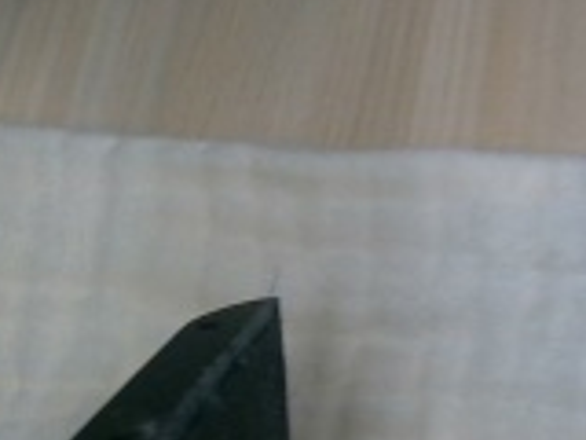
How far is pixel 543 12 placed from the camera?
0.481 feet

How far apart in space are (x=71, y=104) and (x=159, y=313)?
0.148ft

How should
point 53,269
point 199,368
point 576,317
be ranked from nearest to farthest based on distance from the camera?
point 199,368, point 576,317, point 53,269

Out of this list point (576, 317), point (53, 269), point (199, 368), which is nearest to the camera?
point (199, 368)

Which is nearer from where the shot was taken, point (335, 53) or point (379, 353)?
point (379, 353)

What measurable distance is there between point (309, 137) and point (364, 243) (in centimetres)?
2.3

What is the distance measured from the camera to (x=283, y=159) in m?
0.14

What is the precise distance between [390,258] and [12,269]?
2.36 inches

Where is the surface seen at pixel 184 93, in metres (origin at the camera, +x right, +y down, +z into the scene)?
(-0.018, -0.022, 0.152)

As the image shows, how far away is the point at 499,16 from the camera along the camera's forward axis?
0.15 meters

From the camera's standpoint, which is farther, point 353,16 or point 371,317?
point 353,16

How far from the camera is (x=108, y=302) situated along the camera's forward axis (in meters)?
0.13

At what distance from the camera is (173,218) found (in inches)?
5.49

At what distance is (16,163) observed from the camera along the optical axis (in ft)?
0.49

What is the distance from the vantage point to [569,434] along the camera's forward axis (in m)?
0.11

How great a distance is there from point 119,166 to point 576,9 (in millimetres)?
87

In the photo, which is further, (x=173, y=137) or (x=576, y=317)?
(x=173, y=137)

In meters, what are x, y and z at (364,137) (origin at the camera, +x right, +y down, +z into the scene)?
(0.013, -0.014, 0.140)

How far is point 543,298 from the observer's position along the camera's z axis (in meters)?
0.12

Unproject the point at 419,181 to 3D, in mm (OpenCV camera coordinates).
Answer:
(21, -7, 134)

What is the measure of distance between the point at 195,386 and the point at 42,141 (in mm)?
87

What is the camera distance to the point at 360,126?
142 mm

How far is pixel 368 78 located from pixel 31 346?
0.07 metres
